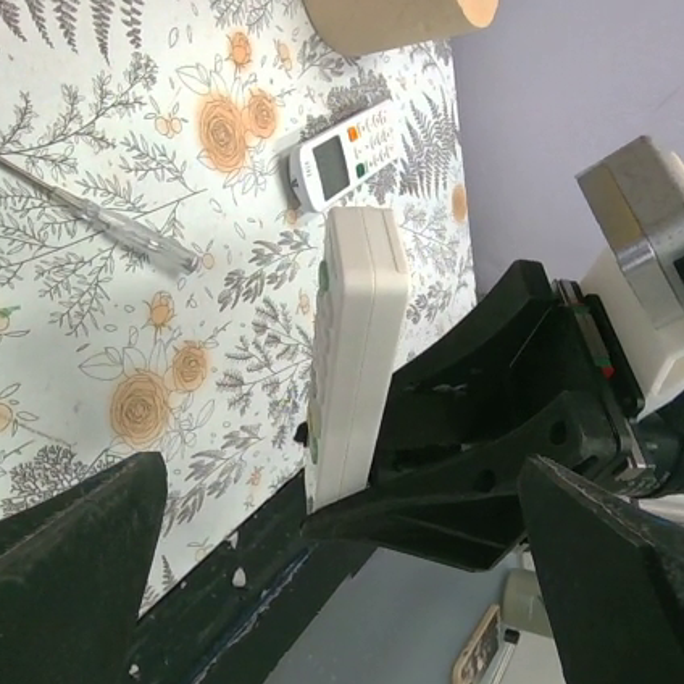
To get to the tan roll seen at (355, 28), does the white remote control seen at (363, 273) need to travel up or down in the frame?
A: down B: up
B
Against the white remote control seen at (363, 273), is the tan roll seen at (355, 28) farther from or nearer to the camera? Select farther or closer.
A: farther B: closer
A
